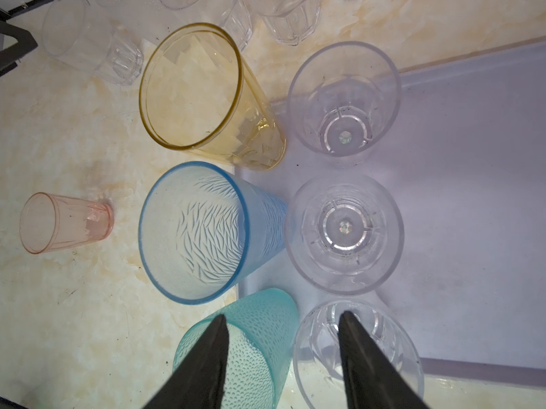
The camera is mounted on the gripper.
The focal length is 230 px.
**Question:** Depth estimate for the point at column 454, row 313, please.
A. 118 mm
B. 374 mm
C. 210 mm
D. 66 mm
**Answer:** C

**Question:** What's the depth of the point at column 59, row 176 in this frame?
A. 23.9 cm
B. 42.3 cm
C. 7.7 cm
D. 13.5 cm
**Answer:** B

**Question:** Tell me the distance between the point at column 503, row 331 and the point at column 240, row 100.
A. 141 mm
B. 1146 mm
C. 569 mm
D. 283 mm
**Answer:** D

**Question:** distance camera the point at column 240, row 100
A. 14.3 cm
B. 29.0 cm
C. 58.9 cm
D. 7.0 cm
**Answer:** A

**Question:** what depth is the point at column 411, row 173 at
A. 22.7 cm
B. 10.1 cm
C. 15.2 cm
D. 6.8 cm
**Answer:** A

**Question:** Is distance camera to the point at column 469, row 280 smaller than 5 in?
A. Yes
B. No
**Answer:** B

